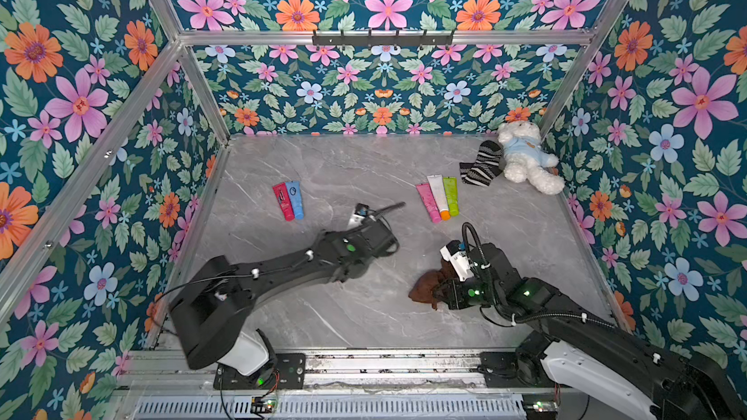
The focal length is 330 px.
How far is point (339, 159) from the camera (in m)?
1.16
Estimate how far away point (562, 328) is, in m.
0.54
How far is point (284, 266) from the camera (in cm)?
50.6
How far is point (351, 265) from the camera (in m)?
0.59
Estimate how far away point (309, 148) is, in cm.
119.2
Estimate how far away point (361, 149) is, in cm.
120.1
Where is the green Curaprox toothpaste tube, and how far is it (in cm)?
(450, 183), 108.2 cm
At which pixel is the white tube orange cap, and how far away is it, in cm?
(438, 186), 106.2 cm
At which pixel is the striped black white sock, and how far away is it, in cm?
(490, 163), 111.8 cm
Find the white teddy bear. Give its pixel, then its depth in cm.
(526, 160), 104.6 cm
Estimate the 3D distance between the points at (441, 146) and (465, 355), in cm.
66.2
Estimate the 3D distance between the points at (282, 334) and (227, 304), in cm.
44.7
